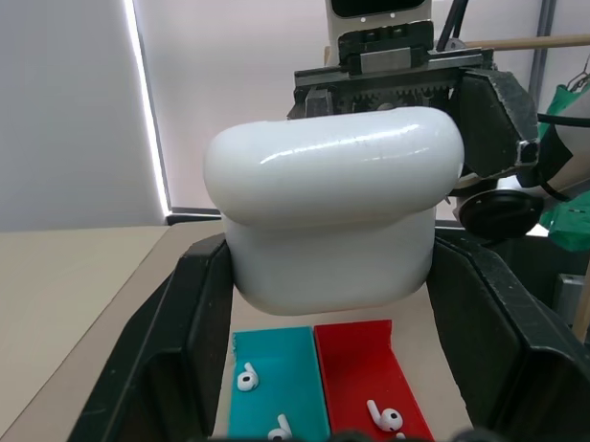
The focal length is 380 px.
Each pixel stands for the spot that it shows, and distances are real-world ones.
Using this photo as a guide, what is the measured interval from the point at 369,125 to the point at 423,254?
0.113 ft

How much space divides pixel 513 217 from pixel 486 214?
25 millimetres

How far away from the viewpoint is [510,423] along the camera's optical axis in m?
0.065

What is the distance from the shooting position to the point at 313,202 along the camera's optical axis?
0.074 m

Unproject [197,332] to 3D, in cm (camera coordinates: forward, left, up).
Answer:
(6.5, 1.7, -1.9)

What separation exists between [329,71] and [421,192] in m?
0.097

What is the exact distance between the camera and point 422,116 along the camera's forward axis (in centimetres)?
7.7

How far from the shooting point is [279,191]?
0.073 meters

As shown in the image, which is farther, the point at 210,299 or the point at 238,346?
the point at 238,346

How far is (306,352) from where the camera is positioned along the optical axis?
33.7 cm

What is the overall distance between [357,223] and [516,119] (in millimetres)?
50

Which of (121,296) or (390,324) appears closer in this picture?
(390,324)

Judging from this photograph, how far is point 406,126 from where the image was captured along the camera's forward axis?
7.5 cm

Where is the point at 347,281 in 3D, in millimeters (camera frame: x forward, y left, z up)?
(93, -13, -15)

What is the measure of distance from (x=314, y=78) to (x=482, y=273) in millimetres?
109

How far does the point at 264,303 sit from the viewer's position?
0.096 meters

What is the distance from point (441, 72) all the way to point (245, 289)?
10.5 cm

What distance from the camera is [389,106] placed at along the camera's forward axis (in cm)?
15.1

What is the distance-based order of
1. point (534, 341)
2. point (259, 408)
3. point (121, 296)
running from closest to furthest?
point (534, 341) → point (259, 408) → point (121, 296)

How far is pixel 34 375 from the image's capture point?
34.4cm

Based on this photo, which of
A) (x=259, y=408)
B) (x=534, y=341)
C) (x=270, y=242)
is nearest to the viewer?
(x=534, y=341)

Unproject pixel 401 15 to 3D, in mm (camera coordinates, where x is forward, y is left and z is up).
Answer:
(146, -42, 80)

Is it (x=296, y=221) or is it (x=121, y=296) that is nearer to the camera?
(x=296, y=221)
